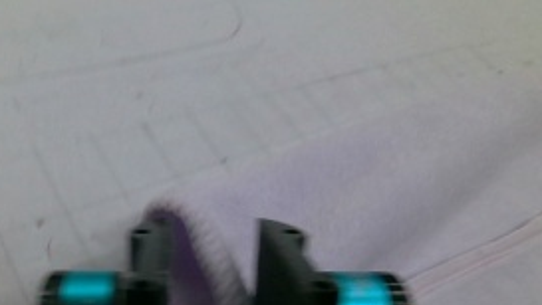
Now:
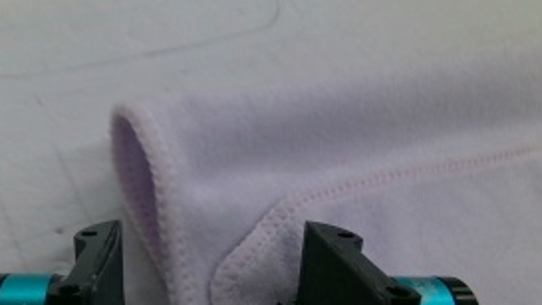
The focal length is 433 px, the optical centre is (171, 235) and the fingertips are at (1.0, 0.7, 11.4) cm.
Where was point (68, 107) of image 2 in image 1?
[45, 110]
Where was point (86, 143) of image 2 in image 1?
[63, 143]
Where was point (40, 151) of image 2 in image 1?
[19, 150]
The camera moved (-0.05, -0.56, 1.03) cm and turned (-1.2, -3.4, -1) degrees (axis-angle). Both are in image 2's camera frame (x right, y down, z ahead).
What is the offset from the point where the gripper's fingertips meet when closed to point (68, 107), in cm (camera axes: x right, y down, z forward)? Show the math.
Same point in image 1: (45, 110)
Lens distortion: small
With the camera's turn undone = (45, 110) rotated by (1.2, 3.4, 1) degrees = (74, 100)
Shift in y = 100 − 107 = -7 px, too small to triangulate
Depth by eye ≈ 13.7 cm
Right of the camera = (x − centre x) × depth / focal length = (68 − 171) × 13.7 / 433 = -3.3 cm
Down from the camera = (y − centre y) × depth / focal length = (107 − 235) × 13.7 / 433 = -4.0 cm
Offset = (right, down, depth) − fingertips = (-3.3, -4.0, 13.7) − (1.0, 0.7, 11.4) = (-4.3, -4.7, 2.3) cm
Between the fingers? no
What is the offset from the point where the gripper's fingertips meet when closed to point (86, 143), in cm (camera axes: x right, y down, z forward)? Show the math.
Same point in image 1: (63, 143)
Lens distortion: small
With the camera's turn undone = (63, 143) rotated by (1.2, 3.4, 1) degrees = (91, 133)
Shift in y = 133 − 143 = -10 px
Pixels from centre = 133 − 235 = -102 px
Depth = (focal length × move down − pixels from centre × move ahead) / shift = (433 × (-0.56) − (-102) × 1.03) / (-10) = (-242.48 − (-105.06)) / (-10) = -137.42 / (-10) = 13.7 cm
Right of the camera = (x − centre x) × depth / focal length = (86 − 171) × 13.7 / 433 = -2.7 cm
Down from the camera = (y − centre y) × depth / focal length = (143 − 235) × 13.7 / 433 = -2.9 cm
Offset = (right, down, depth) − fingertips = (-2.7, -2.9, 13.7) − (1.0, 0.7, 11.4) = (-3.7, -3.6, 2.3) cm
Between the fingers? no
